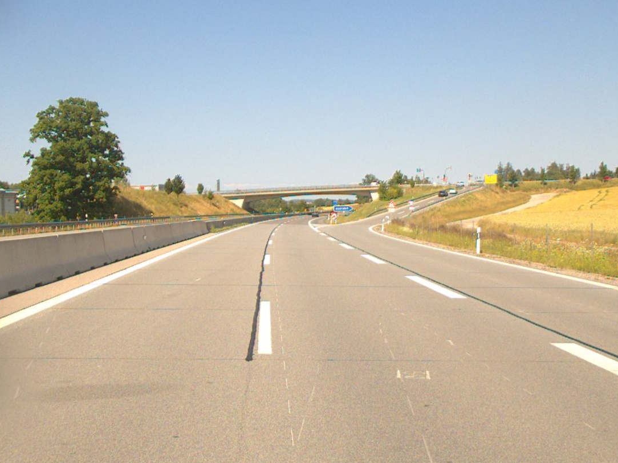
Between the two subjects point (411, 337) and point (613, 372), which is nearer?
point (613, 372)

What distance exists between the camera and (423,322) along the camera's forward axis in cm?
1317

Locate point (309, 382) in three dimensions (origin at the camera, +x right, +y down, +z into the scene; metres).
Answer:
(0.01, 1.30, 8.33)

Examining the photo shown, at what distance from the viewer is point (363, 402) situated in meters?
7.51

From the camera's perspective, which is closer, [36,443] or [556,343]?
[36,443]

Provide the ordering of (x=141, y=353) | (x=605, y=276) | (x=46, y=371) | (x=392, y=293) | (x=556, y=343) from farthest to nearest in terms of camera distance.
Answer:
(x=605, y=276) > (x=392, y=293) > (x=556, y=343) > (x=141, y=353) > (x=46, y=371)

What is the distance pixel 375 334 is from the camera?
38.7 feet

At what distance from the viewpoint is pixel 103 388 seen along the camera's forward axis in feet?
26.2

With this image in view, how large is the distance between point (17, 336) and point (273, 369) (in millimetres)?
3856

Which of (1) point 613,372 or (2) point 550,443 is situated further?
(1) point 613,372

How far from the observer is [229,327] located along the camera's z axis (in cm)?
1228

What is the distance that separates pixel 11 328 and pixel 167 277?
9631 mm

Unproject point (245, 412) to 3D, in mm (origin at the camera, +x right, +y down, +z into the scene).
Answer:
(-490, 1329, 7126)

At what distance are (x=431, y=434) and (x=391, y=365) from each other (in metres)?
2.91

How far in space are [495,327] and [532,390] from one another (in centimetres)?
450

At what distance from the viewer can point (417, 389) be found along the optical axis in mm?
8072

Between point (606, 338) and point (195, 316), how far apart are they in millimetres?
5774

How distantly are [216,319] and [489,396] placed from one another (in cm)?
608

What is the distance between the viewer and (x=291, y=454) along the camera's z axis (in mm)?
5858

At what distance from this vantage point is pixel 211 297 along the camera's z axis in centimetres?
1660

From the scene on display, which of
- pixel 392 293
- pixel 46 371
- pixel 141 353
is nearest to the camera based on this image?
pixel 46 371

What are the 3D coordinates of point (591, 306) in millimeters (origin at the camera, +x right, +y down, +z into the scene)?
(4775, 1207, 15654)

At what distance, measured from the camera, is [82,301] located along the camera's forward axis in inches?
620
